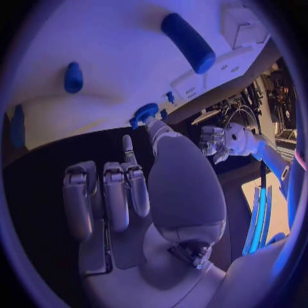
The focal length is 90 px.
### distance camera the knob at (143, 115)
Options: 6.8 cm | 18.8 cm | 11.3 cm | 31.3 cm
18.8 cm

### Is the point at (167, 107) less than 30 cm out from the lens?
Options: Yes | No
Yes

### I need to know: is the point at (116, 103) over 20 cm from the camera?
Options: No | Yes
No

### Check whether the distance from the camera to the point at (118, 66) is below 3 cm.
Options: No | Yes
No

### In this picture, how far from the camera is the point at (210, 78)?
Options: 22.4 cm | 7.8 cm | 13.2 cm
13.2 cm

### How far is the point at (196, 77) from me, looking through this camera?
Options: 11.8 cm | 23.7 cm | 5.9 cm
11.8 cm

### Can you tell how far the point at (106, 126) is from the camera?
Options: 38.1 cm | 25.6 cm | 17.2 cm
17.2 cm

